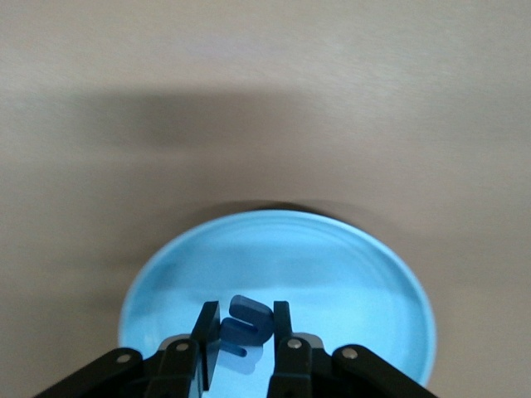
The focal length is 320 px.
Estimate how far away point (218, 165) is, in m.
0.191
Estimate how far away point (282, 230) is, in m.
0.195
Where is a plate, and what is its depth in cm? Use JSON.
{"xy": [351, 292], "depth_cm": 20.9}
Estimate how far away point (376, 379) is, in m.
0.095
